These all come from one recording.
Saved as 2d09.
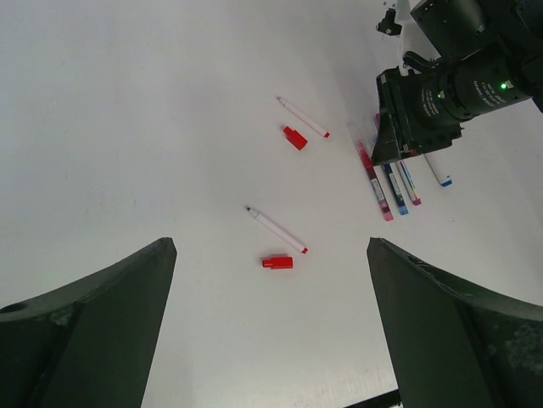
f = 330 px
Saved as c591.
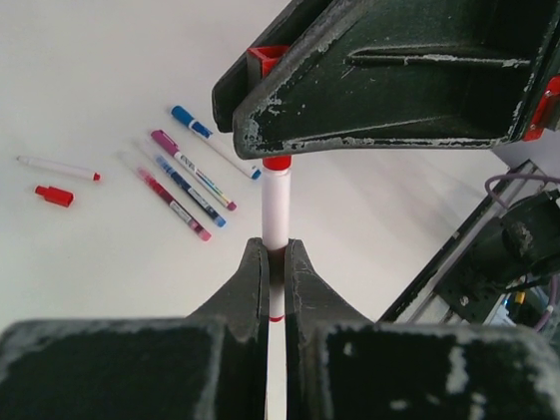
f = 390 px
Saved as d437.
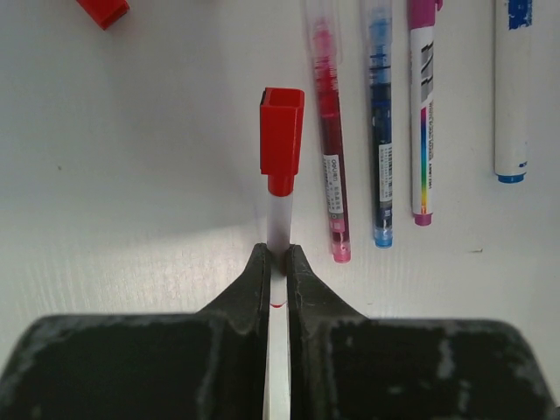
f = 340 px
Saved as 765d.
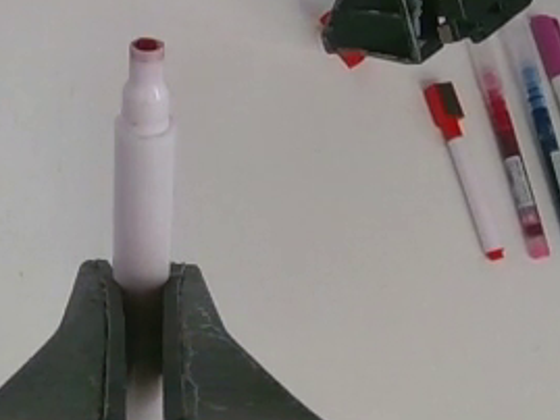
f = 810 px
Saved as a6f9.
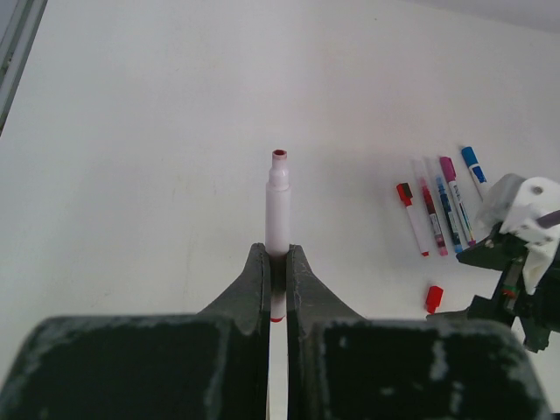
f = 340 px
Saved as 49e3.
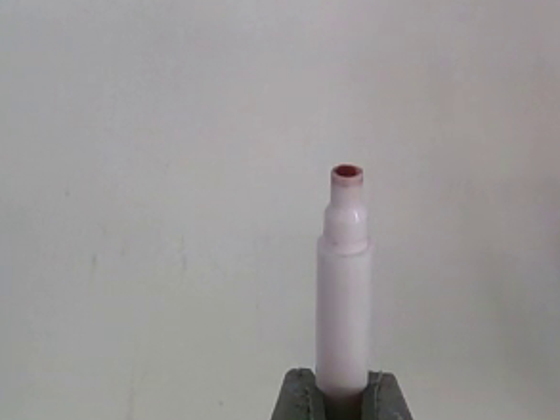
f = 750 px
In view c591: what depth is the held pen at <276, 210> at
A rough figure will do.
122 mm
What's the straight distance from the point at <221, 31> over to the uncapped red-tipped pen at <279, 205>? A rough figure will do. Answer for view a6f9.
499 mm
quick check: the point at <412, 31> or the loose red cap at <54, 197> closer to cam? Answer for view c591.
The point at <412, 31>
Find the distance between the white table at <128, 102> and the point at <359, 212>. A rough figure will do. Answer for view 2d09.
317 mm
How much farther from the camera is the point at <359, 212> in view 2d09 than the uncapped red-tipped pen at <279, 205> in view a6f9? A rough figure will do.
313 mm
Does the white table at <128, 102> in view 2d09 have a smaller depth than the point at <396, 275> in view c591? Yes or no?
Yes
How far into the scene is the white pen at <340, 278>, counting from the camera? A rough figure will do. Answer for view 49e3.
113 mm
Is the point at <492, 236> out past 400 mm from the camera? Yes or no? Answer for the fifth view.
No
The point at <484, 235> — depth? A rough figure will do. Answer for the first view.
462 mm
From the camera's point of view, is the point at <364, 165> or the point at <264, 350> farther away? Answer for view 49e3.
The point at <364, 165>
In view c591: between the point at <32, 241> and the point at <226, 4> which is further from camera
The point at <226, 4>
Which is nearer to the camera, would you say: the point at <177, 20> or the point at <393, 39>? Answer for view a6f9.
The point at <177, 20>
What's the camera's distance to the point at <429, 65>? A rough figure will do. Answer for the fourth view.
494 mm
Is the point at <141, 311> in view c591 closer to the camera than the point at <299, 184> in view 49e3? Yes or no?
Yes
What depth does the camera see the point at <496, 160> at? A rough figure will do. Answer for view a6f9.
545 mm
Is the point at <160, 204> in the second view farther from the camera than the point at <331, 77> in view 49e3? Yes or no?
No
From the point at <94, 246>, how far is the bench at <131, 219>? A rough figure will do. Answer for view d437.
20 mm
